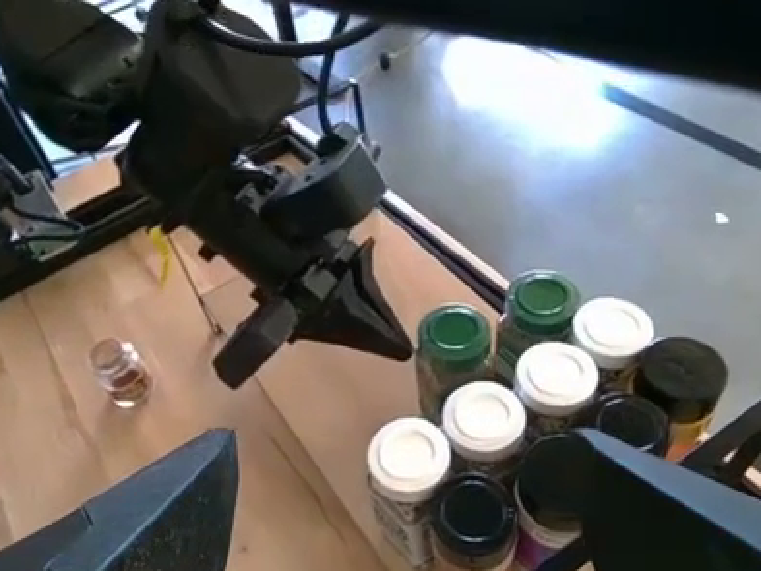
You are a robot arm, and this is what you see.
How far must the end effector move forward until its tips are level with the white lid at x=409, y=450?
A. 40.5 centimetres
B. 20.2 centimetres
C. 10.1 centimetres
B
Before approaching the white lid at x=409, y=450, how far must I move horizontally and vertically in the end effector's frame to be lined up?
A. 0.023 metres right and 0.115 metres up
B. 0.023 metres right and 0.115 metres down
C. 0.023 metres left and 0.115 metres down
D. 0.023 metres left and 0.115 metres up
B
